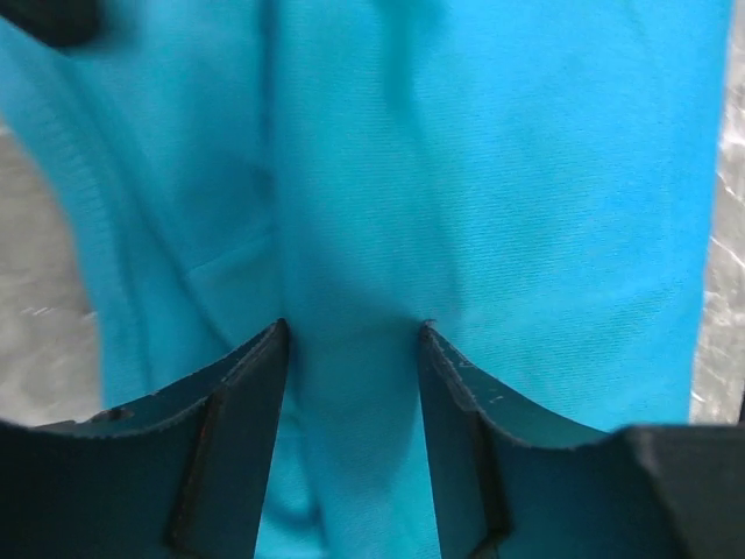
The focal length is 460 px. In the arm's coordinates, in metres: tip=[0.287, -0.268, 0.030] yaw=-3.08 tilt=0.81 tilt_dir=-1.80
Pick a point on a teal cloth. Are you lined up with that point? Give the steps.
Teal cloth: pixel (357, 169)
Spot straight below the gripper: (352, 336)
Error right in the picture ~ -0.002 m
Error up in the picture ~ 0.052 m
Picture right, in the arm's axes = (cos(yaw), sin(yaw)) = (cos(-3.08), sin(-3.08)) = (-0.998, -0.062)
Picture up, in the arm's axes = (-sin(yaw), cos(yaw)) = (0.062, -0.998)
Move = error right * picture right + error up * picture up = -0.002 * (-0.998, -0.062) + 0.052 * (0.062, -0.998) = (0.005, -0.052) m
New position = tip + move = (0.287, -0.268) + (0.005, -0.052) = (0.292, -0.320) m
Length of the move = sqrt(0.005**2 + (-0.052)**2) = 0.052 m
Lined up (within 0.02 m)? 0.052 >= 0.02, so no
